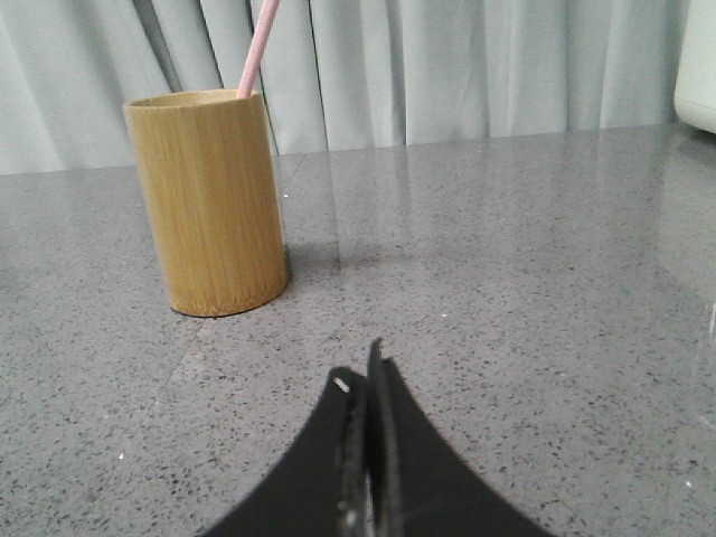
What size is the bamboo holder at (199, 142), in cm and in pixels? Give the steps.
Actual size ≈ 14.9 cm
Opposite edges: (191, 93), (223, 314)
Apparent size = sqrt((223 - 191)^2 + (314 - 93)^2) = 223 px
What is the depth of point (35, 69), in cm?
73.7
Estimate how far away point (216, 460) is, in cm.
23.3
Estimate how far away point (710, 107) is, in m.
0.583
